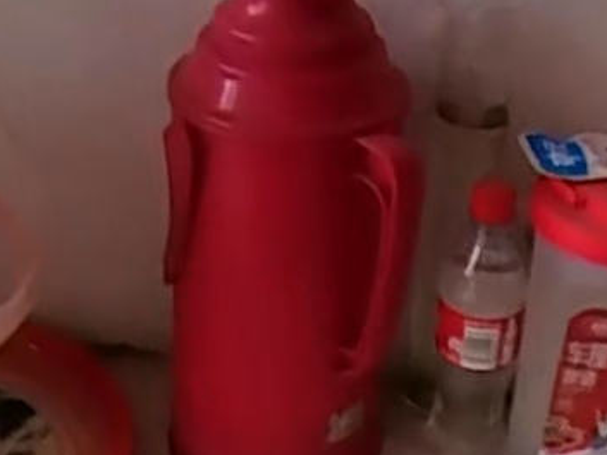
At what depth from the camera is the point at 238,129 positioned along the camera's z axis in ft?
2.120

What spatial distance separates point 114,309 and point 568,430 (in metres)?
0.376

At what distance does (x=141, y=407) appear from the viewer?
0.906 m

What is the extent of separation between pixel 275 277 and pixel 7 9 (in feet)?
0.867

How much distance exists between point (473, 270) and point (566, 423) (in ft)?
0.407

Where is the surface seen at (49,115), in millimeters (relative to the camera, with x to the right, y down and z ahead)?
(-187, -82, 830)

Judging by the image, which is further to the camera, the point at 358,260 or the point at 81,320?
the point at 81,320

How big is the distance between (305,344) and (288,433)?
78 millimetres

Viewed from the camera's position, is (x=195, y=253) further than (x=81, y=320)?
No

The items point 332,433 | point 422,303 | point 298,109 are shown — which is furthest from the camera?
point 422,303

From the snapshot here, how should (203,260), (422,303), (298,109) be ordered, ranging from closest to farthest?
(298,109) → (203,260) → (422,303)

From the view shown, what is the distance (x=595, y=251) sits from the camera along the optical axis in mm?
664

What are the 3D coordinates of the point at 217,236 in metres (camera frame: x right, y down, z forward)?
(-0.054, 0.006, 0.698)

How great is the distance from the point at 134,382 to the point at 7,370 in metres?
0.102

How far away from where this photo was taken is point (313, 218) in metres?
0.681

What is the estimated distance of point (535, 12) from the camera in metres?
0.739

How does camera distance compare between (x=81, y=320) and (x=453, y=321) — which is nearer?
(x=453, y=321)

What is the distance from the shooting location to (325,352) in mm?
746

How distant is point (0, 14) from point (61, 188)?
0.464ft

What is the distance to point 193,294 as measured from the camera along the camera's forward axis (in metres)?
0.732

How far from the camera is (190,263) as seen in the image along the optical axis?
719 mm

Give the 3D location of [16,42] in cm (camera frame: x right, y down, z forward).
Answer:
(-20.0, -12.9, 79.1)

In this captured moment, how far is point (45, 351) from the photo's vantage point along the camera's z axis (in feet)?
2.974
